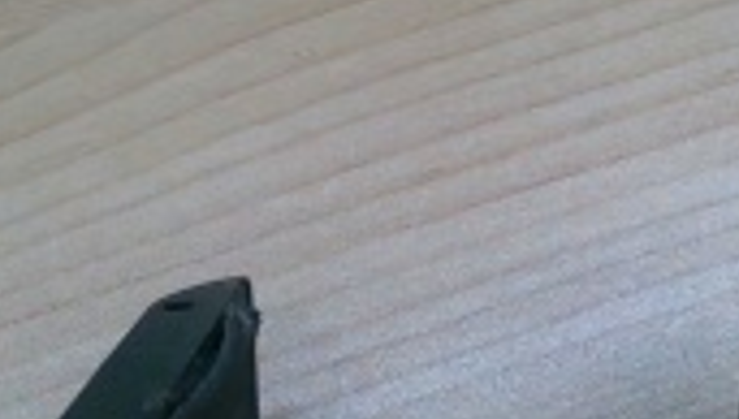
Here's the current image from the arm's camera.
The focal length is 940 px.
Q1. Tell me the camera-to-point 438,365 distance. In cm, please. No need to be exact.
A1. roughly 11cm

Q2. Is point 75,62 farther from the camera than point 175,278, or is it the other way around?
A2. point 75,62

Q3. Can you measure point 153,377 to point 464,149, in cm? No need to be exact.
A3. roughly 7cm

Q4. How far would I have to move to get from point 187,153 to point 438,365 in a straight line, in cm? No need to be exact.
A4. roughly 5cm

